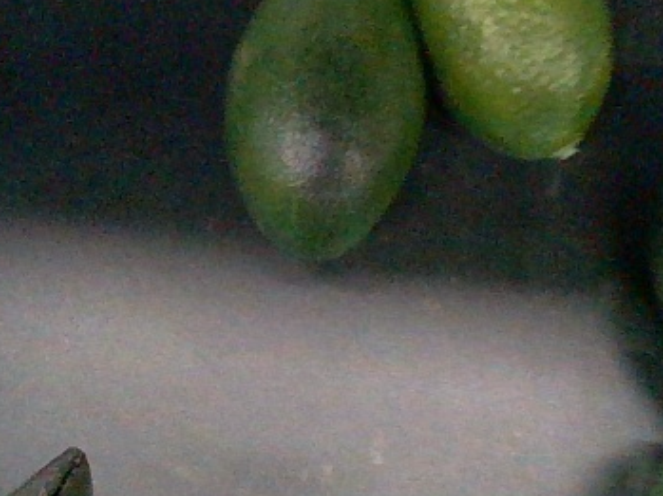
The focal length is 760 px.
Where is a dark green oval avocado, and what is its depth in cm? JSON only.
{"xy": [322, 97], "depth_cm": 20.3}
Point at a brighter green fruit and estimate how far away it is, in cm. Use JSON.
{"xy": [510, 18], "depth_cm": 20.7}
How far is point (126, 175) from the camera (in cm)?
24.5
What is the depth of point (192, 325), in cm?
24.1
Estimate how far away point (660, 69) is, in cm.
24.3
